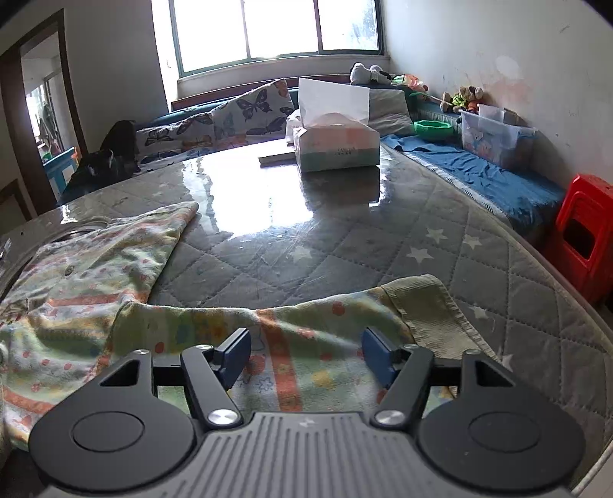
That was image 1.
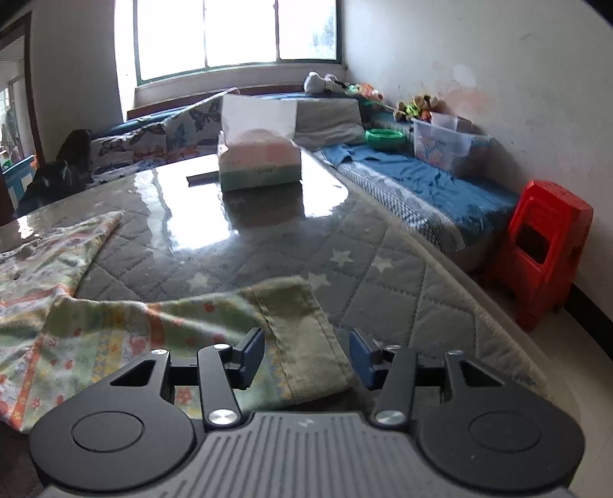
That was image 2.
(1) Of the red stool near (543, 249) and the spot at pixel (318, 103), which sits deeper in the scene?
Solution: The spot at pixel (318, 103).
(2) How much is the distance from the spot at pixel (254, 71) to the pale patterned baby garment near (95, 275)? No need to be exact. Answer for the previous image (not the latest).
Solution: Approximately 2.62 m.
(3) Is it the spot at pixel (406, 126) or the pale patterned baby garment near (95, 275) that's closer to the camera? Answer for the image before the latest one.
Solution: The pale patterned baby garment near (95, 275).
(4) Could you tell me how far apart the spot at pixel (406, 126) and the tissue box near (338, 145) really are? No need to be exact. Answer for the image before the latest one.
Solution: Approximately 1.66 m.
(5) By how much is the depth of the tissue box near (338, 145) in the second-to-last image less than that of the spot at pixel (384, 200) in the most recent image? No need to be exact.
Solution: 0.78 m.
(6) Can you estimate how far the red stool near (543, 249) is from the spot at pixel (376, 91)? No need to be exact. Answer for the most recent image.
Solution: Approximately 1.84 m.
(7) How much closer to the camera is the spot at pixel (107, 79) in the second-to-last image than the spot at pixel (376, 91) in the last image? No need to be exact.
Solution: 0.62 m.
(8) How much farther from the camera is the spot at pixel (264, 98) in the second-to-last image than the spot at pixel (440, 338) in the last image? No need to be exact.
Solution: 1.47 m.
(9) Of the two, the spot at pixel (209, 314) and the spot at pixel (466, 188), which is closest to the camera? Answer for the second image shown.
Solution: The spot at pixel (209, 314).
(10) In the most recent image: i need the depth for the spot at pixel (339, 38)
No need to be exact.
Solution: Approximately 2.25 m.
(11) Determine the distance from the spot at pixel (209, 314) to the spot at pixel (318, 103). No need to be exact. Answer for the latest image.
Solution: Approximately 1.99 m.
